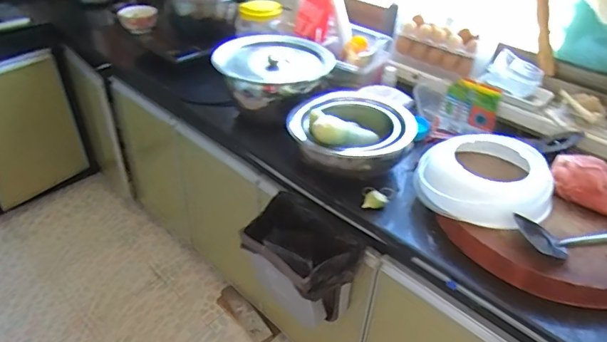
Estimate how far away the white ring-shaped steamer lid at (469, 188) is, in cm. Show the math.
Endpoints: (413, 181), (554, 181)
Actual size ≈ 27.1 cm
Size in pixels = 554 - 413 = 141 px
Focal length ≈ 440 px
Distance from the camera = focal length × actual size / size in pixels = 440 × 27.1 / 141 = 84.6 cm
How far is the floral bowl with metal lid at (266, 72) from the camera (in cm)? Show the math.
Endpoints: (227, 87), (330, 51)
Actual size ≈ 29.4 cm
Size in pixels = √((330 - 227)² + (87 - 51)²) = 109 px
Distance from the camera = focal length × actual size / size in pixels = 440 × 29.4 / 109 = 118.7 cm
